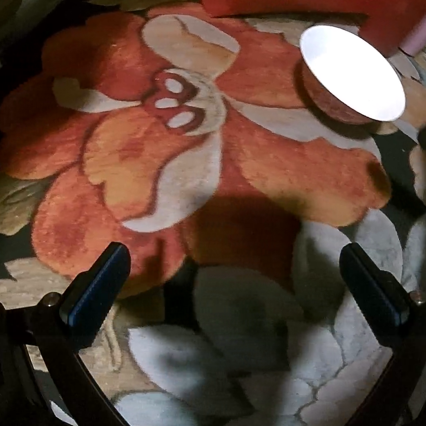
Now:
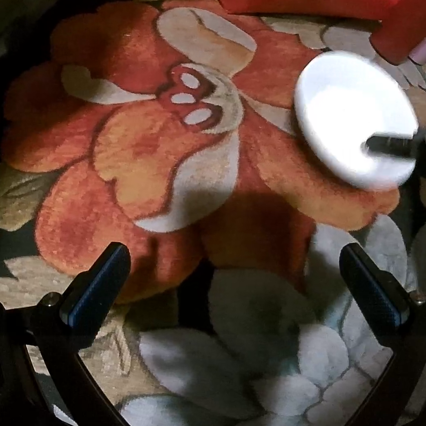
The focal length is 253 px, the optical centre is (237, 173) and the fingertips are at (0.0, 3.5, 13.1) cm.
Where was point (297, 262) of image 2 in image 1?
[281, 259]
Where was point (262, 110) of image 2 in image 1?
[245, 109]
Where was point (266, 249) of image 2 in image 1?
[248, 247]
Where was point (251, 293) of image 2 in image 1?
[235, 290]
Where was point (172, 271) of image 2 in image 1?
[157, 270]
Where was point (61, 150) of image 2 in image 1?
[53, 158]
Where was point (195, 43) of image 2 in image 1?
[178, 48]
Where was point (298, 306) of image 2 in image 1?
[285, 303]
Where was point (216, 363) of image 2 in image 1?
[203, 360]
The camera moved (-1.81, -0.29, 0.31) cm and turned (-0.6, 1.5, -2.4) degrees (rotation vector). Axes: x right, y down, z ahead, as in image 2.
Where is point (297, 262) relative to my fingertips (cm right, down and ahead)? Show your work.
Match in image 1: (281, 259)
Lens distortion: too large to triangulate
Depth by eye ≈ 17.4 cm
Right of the camera ≈ 4.4 cm
Down from the camera ≈ 6.5 cm
Offset = (right, down, depth) − fingertips = (4.4, 6.5, 17.4) − (0.0, 3.5, 13.1) = (4.4, 3.0, 4.3) cm
Between the fingers? no
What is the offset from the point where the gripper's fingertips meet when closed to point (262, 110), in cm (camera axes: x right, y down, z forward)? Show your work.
Match in image 1: (245, 109)
Lens distortion: small
Without the rotation = (245, 109) rotated by (0.6, -1.5, 2.4) degrees = (241, 106)
Parallax in x = 241 − 262 = -21 px
Pixels from centre = 241 − 237 = 4 px
Depth = (focal length × move right − pixels from centre × move ahead) / parallax = (253 × (-1.81) − 4 × 0.31) / (-21) = (-457.93 − 1.24) / (-21) = -459.17 / (-21) = 21.9 cm
Right of the camera ≈ 2.2 cm
Down from the camera ≈ -5.6 cm
Offset = (right, down, depth) − fingertips = (2.2, -5.6, 21.9) − (0.0, 3.5, 13.1) = (2.2, -9.1, 8.8) cm
Between the fingers? no
